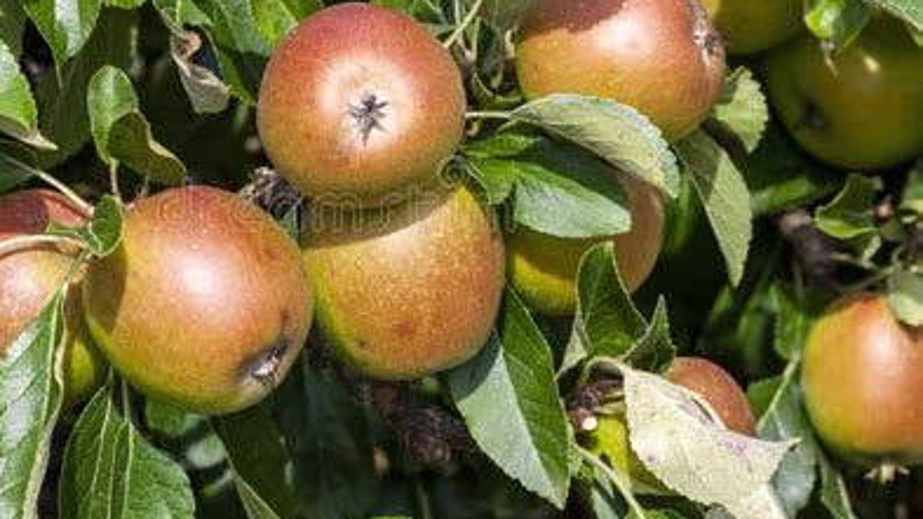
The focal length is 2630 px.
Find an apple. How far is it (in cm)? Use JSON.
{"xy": [200, 301], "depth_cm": 73.6}
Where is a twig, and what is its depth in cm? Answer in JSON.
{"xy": [402, 412], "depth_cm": 87.5}
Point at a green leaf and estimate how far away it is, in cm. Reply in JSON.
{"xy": [517, 405], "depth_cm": 80.0}
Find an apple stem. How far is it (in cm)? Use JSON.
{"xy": [27, 245], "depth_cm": 77.3}
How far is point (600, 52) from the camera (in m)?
0.77
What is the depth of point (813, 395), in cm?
94.6
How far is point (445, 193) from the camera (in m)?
0.77
